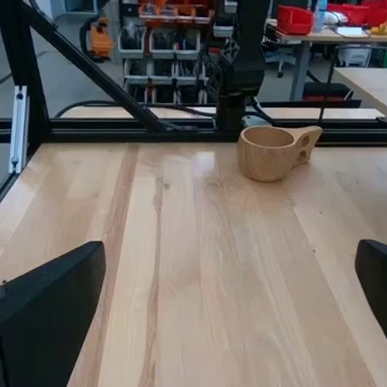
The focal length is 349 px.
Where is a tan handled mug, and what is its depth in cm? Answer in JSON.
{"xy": [272, 153], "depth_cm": 51.9}
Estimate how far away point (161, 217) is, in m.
0.47
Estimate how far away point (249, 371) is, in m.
0.30
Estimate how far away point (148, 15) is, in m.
2.04
